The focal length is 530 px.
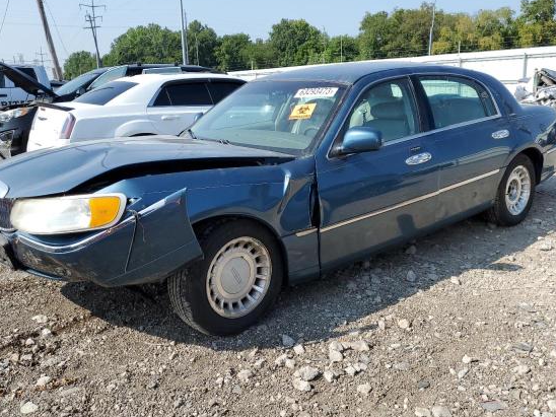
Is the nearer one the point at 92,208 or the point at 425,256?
the point at 92,208

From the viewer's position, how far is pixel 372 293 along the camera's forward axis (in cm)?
393

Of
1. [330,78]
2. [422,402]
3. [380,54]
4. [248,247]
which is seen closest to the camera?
[422,402]

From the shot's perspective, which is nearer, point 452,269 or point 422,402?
point 422,402

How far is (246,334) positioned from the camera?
3358 mm

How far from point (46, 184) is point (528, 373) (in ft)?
9.35

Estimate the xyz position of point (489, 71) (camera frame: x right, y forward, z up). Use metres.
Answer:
(9.39, 23.64, 6.08)

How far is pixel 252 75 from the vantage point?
33.6 m

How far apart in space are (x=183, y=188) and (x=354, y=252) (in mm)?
1425

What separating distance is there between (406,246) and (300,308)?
1586mm

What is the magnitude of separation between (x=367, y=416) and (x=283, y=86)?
2.62m

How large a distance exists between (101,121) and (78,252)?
4327 millimetres

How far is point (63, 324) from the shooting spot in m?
3.50

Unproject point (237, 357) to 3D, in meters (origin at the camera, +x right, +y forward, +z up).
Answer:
(-0.23, 3.12, -0.86)

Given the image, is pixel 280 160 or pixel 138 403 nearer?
pixel 138 403

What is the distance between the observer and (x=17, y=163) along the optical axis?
3.47 metres

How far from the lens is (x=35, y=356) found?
313 cm

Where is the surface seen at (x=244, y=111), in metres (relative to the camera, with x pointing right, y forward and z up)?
(-0.28, 4.34, 0.80)

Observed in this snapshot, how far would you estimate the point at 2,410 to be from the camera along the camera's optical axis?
2646 millimetres

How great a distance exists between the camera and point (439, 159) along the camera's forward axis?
4270mm

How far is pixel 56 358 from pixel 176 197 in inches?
48.0

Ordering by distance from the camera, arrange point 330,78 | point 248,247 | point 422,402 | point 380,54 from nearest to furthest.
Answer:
1. point 422,402
2. point 248,247
3. point 330,78
4. point 380,54

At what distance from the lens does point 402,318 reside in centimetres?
356
